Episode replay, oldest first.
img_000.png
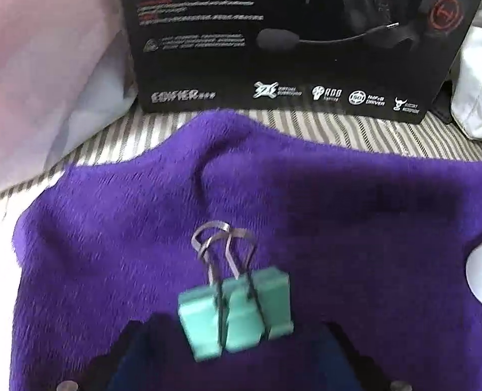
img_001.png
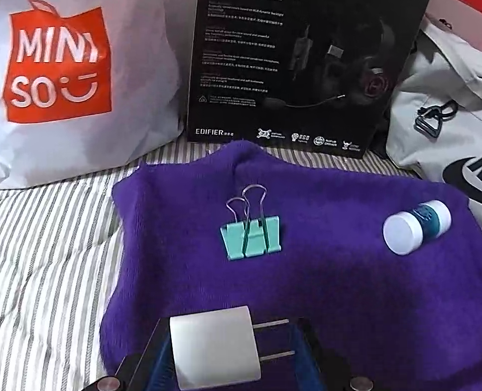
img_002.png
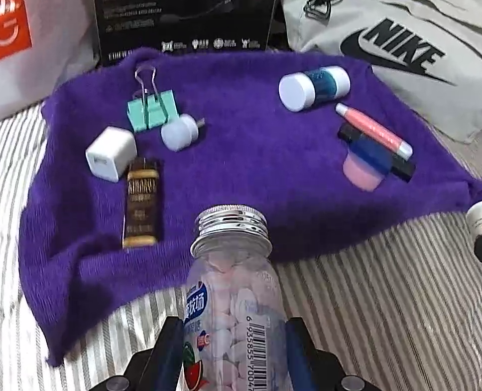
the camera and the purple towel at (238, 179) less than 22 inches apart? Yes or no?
Yes

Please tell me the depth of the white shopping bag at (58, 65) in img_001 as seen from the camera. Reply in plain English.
The depth is 6.5 inches.

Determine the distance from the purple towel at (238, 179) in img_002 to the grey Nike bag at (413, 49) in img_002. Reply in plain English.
roughly 10.5 inches

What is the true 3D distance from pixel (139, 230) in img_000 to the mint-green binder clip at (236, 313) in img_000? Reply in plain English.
approx 2.0 inches

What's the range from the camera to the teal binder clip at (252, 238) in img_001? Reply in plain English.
Roughly 8.8 inches.

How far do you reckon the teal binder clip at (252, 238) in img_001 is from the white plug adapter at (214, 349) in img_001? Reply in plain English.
5.3 inches or so.

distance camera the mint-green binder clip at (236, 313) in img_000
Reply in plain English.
Looks like 4.2 inches.

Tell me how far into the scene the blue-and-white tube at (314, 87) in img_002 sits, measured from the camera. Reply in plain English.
It's roughly 10.9 inches from the lens.

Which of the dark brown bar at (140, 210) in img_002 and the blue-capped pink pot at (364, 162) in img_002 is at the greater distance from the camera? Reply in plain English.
the blue-capped pink pot

